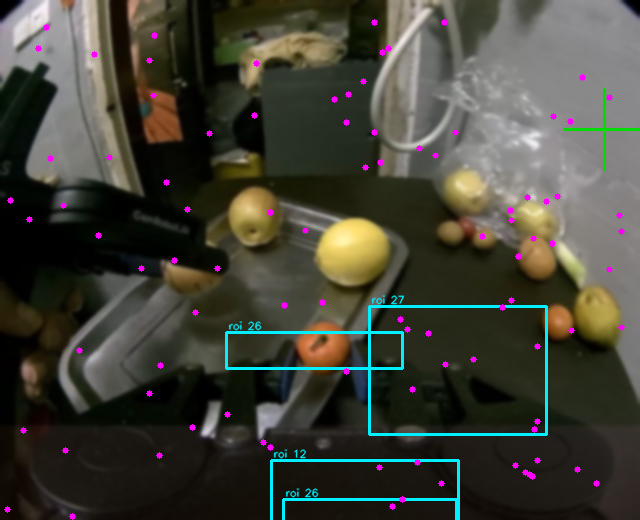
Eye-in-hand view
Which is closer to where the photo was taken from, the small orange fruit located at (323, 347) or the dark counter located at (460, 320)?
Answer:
Between the small orange fruit located at (323, 347) and the dark counter located at (460, 320), the one that comes first in depth is the small orange fruit.
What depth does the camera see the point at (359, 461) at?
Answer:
The estimated depth of the point at (359, 461) from the camera is 0.048 m.
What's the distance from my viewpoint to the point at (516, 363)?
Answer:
The camera sees the point at (516, 363) at a depth of 0.198 m.
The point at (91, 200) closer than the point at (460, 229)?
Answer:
yes
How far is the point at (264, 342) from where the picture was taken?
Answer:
Along the camera's viewing axis, the point at (264, 342) is 0.220 m out.
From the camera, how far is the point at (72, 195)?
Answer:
The depth of the point at (72, 195) is 0.082 m.
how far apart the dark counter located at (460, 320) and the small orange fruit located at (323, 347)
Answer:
The distance separating the dark counter located at (460, 320) and the small orange fruit located at (323, 347) is roughly 0.152 m.
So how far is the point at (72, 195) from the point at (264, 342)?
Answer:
A string stretched from the point at (72, 195) to the point at (264, 342) would measure 0.169 m.
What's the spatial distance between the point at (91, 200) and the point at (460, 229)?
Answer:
The Euclidean distance from the point at (91, 200) to the point at (460, 229) measures 0.312 m.
